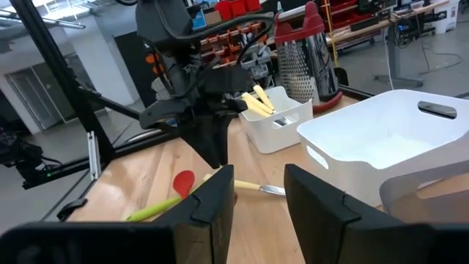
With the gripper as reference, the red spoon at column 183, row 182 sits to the left.
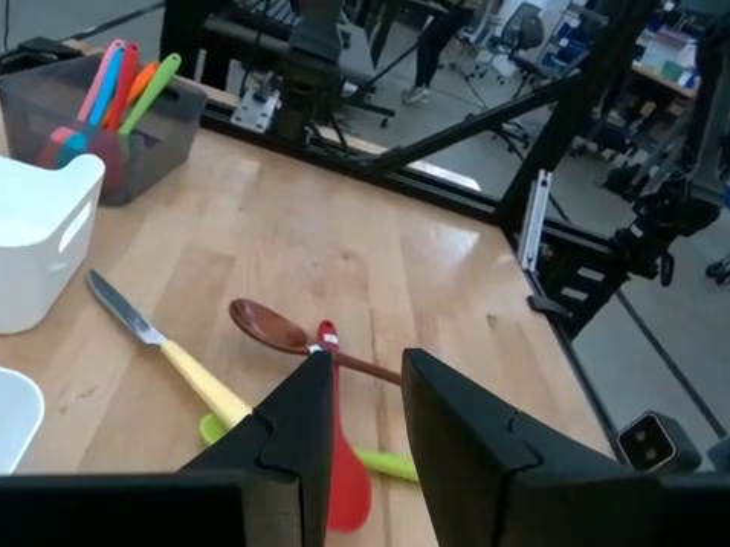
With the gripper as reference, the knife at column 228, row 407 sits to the left.
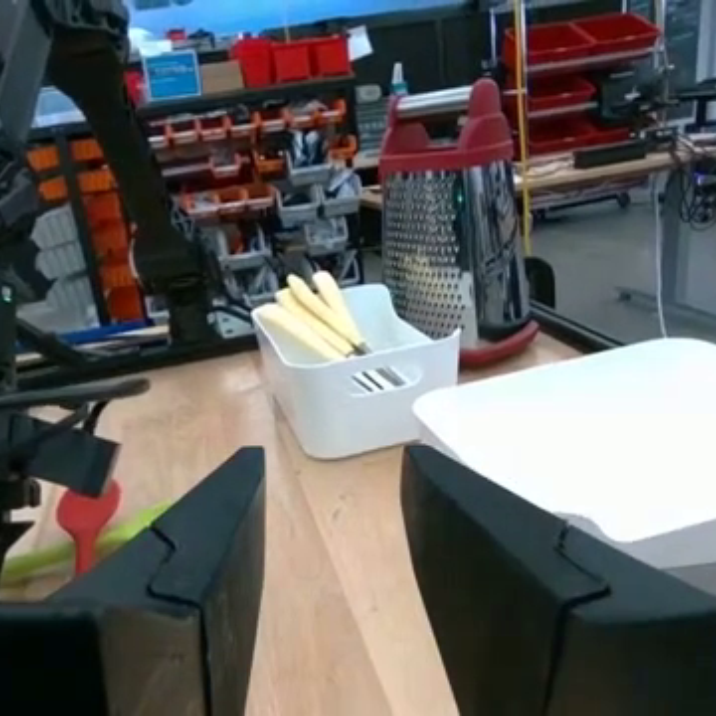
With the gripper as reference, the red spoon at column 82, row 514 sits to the left.
